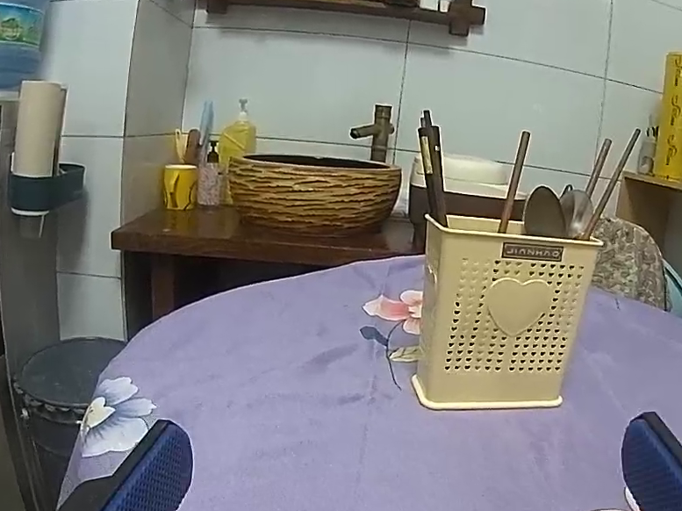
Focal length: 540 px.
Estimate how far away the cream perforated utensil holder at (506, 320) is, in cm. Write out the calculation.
True size ≈ 13.6 cm
Edges: (422, 310), (579, 323)
Apparent size = √((579 − 422)² + (323 − 310)²) = 158 px
Depth = focal length × true size / apparent size = 540 × 13.6 / 158 = 46.5 cm
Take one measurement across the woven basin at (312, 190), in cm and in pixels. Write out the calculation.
True size ≈ 35.1 cm
Edges: (229, 188), (396, 200)
Apparent size = √((396 − 229)² + (200 − 188)²) = 167 px
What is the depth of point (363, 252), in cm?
100.7
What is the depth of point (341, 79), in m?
1.373
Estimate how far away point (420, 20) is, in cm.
135.2
